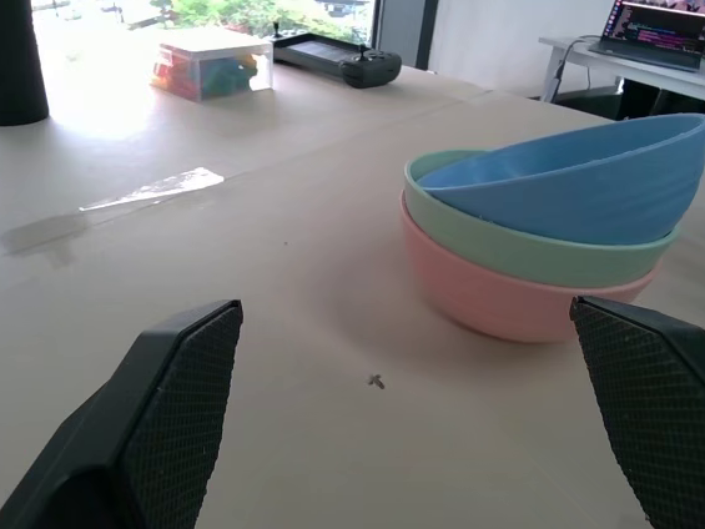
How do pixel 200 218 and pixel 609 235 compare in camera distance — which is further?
pixel 200 218

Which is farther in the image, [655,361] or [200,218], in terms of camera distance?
[200,218]

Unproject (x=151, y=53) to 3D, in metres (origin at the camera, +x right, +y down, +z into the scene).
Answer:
(-0.225, -0.238, 0.555)

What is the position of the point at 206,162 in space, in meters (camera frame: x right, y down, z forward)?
(-0.118, -0.083, 0.403)

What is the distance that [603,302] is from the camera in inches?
3.74

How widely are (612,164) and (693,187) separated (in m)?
0.05

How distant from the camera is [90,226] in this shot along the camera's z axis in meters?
0.31

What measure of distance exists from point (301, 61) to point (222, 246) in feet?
1.51

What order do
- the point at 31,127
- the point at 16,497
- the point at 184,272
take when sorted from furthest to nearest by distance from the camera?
1. the point at 31,127
2. the point at 184,272
3. the point at 16,497

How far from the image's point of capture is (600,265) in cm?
20.0

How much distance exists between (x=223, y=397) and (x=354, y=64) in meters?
0.59

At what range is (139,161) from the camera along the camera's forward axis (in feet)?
1.29

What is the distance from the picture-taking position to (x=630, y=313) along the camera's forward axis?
0.277 feet

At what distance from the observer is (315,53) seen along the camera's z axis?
2.199 feet

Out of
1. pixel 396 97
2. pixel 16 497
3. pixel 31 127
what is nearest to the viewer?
pixel 16 497

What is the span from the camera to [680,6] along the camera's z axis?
4.813 ft

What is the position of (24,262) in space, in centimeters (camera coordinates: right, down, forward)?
(-17.9, -0.1, 27.0)

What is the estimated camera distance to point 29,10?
0.40 m

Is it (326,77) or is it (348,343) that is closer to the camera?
(348,343)

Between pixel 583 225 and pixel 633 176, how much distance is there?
2.6 centimetres

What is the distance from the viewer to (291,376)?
216mm

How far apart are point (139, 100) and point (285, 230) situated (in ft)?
1.02

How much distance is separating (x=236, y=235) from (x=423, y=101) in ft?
1.31
